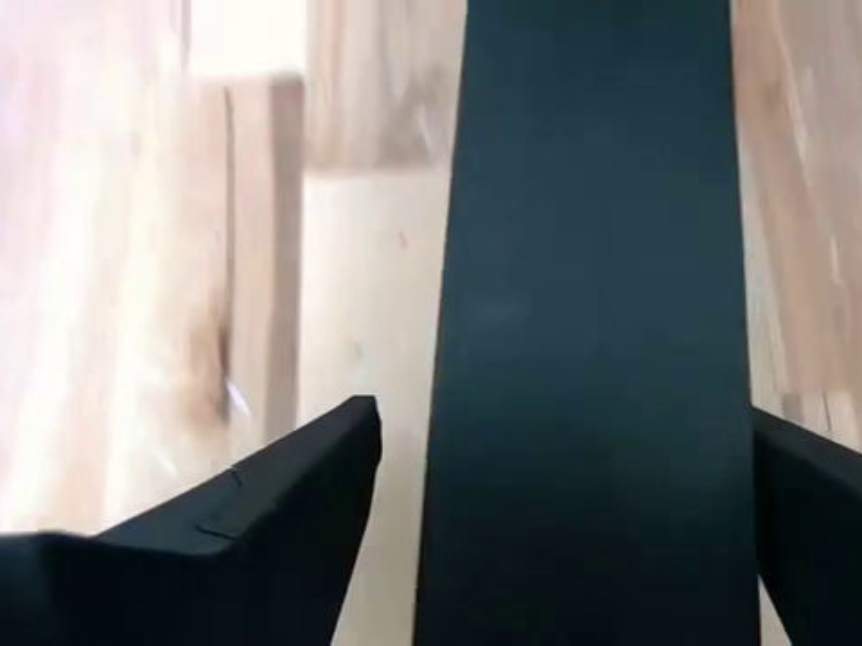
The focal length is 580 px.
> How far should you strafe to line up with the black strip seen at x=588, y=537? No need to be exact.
2 millimeters right
